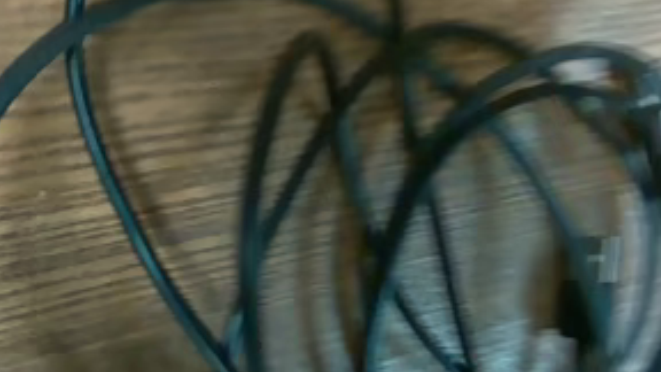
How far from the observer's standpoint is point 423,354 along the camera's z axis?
18.8cm

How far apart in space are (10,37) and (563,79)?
0.140 m

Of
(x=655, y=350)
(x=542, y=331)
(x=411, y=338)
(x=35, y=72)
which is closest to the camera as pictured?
(x=35, y=72)

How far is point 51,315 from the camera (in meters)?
0.139

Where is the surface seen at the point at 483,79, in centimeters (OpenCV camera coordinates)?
(3.7, -2.7, 19.0)

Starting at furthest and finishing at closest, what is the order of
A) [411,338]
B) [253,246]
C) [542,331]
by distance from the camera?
[542,331] > [411,338] > [253,246]

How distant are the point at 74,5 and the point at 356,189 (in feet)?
0.245

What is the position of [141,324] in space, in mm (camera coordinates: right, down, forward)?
(-39, 28, 148)

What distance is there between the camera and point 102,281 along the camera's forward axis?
14.4cm

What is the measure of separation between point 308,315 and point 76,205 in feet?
0.192

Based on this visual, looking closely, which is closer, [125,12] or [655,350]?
[125,12]

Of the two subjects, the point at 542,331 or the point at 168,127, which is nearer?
the point at 168,127

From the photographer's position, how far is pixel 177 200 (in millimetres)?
150

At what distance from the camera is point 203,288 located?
0.155 m

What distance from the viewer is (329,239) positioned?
0.559 feet

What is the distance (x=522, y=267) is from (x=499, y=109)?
4.4cm

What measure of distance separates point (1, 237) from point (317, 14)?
81 mm

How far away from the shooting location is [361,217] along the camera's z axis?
0.571 ft

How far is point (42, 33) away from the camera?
5.25 inches

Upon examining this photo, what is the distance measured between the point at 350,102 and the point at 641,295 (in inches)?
4.61

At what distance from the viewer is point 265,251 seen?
0.161 metres

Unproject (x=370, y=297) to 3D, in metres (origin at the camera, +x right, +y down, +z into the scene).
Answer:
(0.009, 0.026, 0.174)
